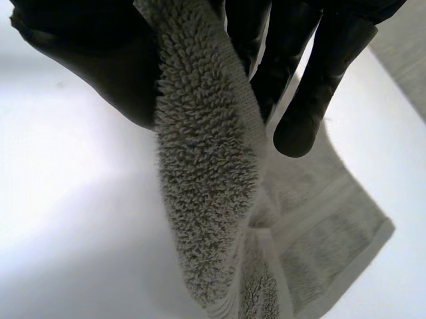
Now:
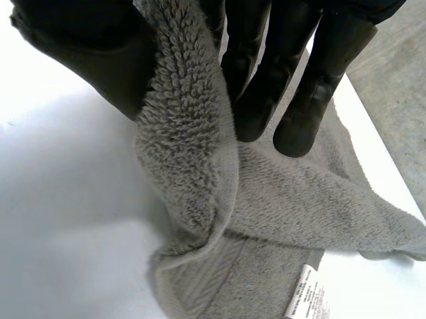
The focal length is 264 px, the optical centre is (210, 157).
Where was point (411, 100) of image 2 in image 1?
out of view
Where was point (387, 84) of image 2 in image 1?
out of view
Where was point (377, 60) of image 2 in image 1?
[422, 65]
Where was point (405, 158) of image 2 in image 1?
out of view
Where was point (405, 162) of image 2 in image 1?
out of view
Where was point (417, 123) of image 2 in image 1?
out of view
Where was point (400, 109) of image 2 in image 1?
out of view
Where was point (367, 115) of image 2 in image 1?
[417, 115]
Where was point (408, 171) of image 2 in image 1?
out of view
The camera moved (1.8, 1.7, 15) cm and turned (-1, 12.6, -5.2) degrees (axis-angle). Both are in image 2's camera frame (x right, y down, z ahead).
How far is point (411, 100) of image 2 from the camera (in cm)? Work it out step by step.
Same point in image 1: out of view, so can't triangulate
Estimated depth ≈ 50.3 cm
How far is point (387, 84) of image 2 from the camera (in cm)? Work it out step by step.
Same point in image 1: out of view, so can't triangulate
Estimated depth ≈ 52.8 cm
